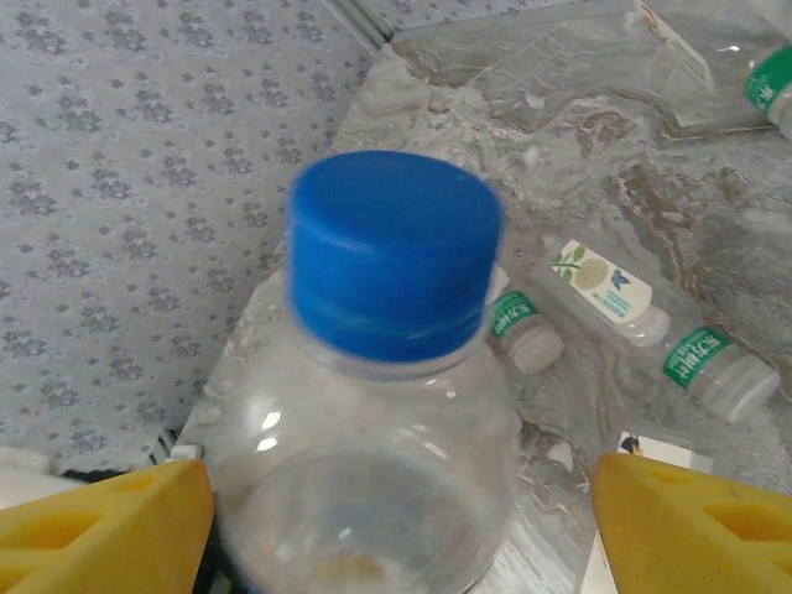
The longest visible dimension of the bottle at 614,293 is 163 millimetres.
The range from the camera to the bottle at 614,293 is 323 millimetres.
